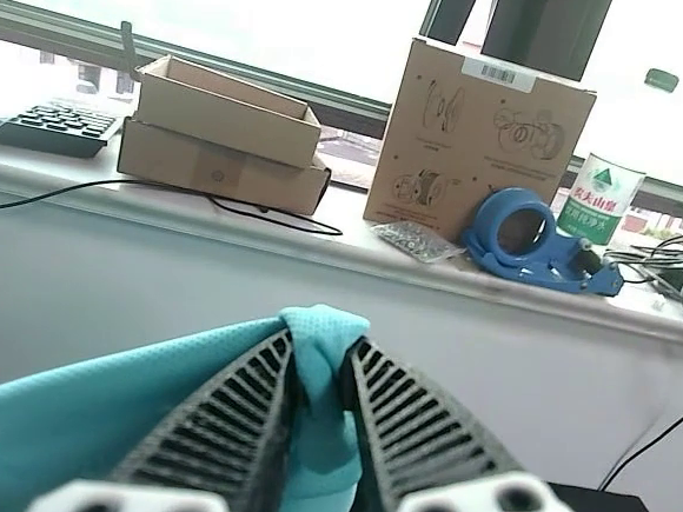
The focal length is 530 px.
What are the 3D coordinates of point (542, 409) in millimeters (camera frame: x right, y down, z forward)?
(221, 169, 577)

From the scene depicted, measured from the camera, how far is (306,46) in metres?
0.87

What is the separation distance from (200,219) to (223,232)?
0.02 meters

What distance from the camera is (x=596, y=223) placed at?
2.030 ft

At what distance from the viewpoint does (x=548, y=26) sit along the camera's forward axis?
0.68 meters

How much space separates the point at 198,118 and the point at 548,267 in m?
0.38

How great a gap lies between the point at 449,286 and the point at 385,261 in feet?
0.23

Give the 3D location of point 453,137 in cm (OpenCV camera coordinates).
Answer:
(11.4, -12.0, 53.1)

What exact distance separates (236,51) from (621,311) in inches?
26.98

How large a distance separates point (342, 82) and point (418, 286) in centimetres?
50.1

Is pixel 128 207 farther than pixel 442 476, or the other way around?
pixel 128 207

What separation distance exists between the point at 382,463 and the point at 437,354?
47.2 cm

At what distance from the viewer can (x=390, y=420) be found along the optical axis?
97mm

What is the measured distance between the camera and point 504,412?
576 millimetres

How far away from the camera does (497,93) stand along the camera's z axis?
20.26 inches

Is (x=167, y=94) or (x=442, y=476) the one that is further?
(x=167, y=94)

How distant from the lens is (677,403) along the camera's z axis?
588 mm

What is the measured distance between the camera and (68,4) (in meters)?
0.83

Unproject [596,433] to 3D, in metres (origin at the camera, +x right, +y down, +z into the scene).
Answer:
(0.291, 0.203, 0.595)

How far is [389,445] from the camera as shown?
0.09 meters

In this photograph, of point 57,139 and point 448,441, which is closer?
point 448,441
